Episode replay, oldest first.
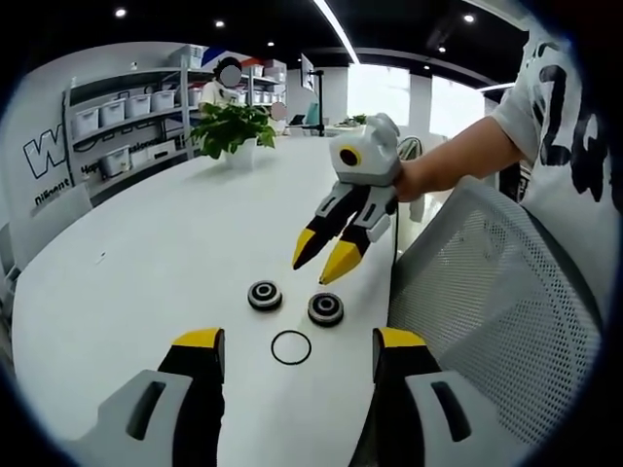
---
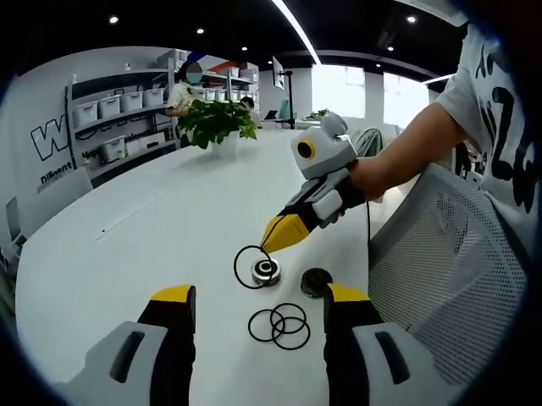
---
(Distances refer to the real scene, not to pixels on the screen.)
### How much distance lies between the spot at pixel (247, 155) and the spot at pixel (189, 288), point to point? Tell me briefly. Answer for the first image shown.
approx 67.0 cm

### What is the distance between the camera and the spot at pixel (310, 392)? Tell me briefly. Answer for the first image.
Maybe 15.8 cm.

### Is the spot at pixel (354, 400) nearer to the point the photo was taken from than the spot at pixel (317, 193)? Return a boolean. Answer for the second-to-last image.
true

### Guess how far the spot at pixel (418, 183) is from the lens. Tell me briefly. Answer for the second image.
It's about 21.6 cm away.

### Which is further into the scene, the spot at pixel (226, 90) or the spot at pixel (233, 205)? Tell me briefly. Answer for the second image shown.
The spot at pixel (226, 90).

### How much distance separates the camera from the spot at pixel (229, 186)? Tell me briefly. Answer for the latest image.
Maybe 53.0 cm.

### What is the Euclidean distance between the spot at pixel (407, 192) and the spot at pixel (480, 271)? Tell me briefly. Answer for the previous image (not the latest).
Close to 14.0 cm.

